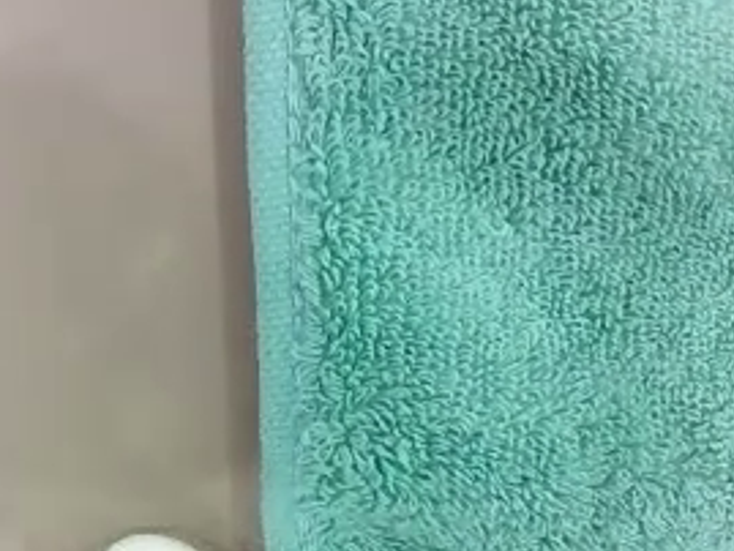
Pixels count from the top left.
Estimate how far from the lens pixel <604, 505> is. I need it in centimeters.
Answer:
Pixel <604, 505> sits about 14.8 centimeters away.
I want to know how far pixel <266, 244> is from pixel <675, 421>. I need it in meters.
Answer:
Around 0.068 meters, point to point.
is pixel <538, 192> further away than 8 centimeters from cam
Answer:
Yes
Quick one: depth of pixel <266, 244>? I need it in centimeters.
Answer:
Somewhere near 12.7 centimeters.
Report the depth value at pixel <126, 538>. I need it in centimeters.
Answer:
That's 13.7 centimeters.
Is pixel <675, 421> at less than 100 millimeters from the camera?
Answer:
No
